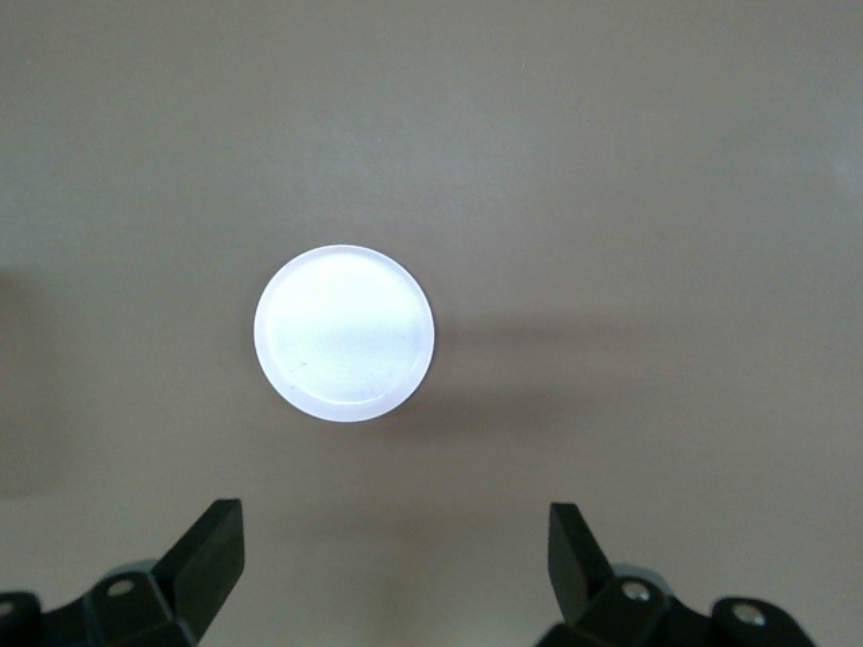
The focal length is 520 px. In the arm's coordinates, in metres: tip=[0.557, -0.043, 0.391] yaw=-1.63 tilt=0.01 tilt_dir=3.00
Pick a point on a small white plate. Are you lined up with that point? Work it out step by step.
Small white plate: at (343, 317)
Where the gripper would land: (421, 335)
Offset right in the image ≈ -0.082 m
Offset up in the image ≈ 0.018 m
Image right, in the arm's axes = (cos(yaw), sin(yaw)) = (cos(-1.63), sin(-1.63)) = (-0.059, -0.998)
Image up, in the arm's axes = (-sin(yaw), cos(yaw)) = (0.998, -0.059)
Move = offset right × image right + offset up × image up = -0.082 × (-0.059, -0.998) + 0.018 × (0.998, -0.059) = (0.023, 0.081) m
Target = tip + move = (0.557, -0.043) + (0.023, 0.081) = (0.580, 0.038) m
Length of the move = √(0.023² + 0.081²) = 0.084 m
Lined up (within 0.02 m)? 0.084 ≥ 0.02, so no
